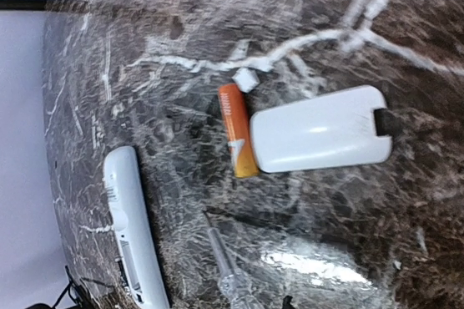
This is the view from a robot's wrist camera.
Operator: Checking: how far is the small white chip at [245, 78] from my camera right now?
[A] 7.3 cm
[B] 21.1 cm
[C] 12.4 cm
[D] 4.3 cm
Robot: C
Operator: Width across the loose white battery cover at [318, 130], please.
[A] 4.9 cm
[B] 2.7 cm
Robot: B
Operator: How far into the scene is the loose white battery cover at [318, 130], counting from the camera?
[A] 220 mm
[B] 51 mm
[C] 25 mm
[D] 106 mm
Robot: D
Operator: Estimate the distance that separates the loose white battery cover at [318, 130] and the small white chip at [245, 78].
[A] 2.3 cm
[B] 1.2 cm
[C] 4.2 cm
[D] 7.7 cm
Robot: C
